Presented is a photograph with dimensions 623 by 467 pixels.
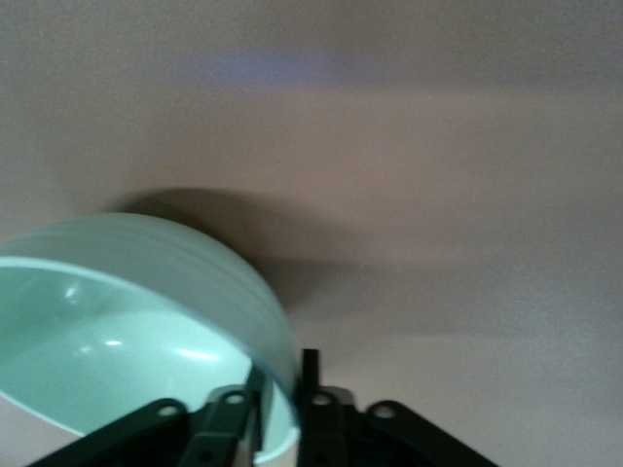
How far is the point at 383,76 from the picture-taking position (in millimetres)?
110

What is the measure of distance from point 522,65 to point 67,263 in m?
0.133

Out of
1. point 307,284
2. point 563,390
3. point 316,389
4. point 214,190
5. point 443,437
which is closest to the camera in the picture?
point 443,437

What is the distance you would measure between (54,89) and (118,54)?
1.19 inches

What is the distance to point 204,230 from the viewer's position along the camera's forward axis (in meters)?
0.158

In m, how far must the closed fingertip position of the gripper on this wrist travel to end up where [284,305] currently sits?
0.032

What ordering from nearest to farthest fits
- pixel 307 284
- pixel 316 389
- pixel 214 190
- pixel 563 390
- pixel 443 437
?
1. pixel 443 437
2. pixel 316 389
3. pixel 214 190
4. pixel 307 284
5. pixel 563 390

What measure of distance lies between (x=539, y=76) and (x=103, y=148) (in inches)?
5.78

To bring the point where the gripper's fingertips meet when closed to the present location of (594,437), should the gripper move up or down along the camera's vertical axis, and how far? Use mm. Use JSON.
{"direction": "down", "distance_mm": 58}

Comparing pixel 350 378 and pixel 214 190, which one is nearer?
pixel 214 190

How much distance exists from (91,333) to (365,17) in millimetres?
176

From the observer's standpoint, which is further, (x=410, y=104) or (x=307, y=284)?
(x=307, y=284)

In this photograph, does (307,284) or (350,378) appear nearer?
(307,284)

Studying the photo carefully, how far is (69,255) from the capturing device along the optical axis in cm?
10.0

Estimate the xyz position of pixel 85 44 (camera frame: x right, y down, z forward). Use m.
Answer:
(-0.072, -0.060, 0.117)

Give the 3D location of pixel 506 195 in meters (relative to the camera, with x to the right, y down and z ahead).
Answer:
(0.066, -0.014, 0.128)

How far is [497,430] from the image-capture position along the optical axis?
228 mm

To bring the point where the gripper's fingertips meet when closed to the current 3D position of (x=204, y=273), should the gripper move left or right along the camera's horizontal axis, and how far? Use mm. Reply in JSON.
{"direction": "left", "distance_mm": 22}

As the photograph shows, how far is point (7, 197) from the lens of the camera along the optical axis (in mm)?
164

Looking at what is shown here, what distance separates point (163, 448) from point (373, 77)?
122mm

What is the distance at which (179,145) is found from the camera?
0.135m

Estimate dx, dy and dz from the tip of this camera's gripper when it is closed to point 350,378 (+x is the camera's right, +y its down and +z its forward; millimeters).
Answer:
(32, 23, 51)

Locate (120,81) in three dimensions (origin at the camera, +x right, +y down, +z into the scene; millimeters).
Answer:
(-64, -51, 123)

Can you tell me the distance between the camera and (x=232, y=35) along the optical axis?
109mm

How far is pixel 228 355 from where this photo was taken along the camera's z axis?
186 millimetres

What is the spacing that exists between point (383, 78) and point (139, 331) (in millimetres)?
158

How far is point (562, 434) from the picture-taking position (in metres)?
0.221
